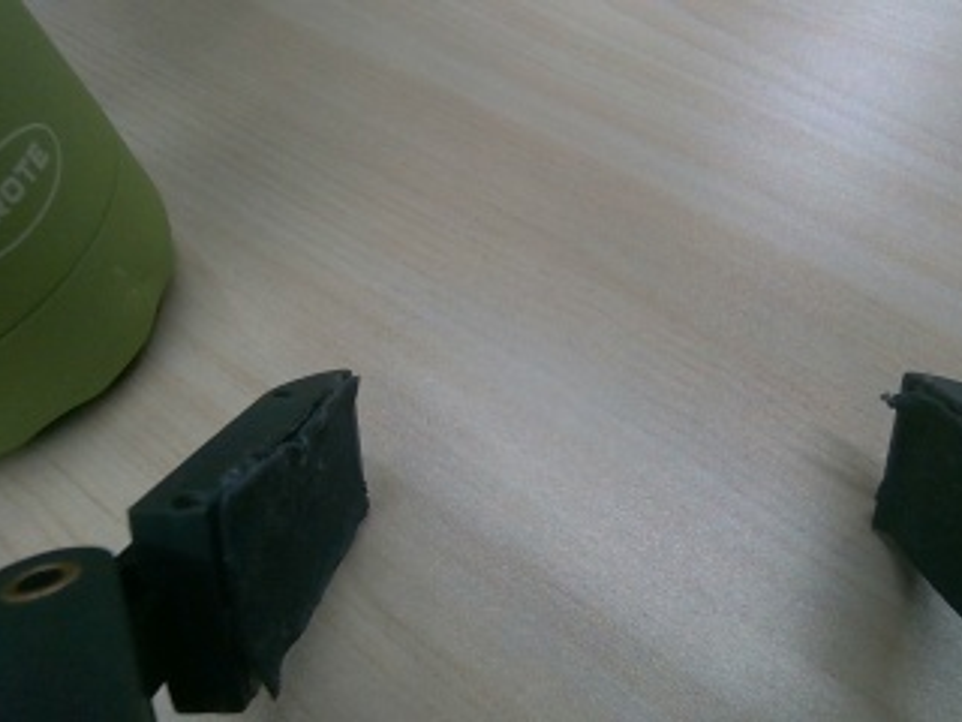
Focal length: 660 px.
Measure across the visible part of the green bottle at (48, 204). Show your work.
True size ≈ 5.5 cm
Opposite edges: (48, 43), (48, 422)
Size in pixels = 422 − 43 = 379 px
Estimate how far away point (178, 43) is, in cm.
15.6
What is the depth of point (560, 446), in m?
0.107
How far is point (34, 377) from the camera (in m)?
0.093
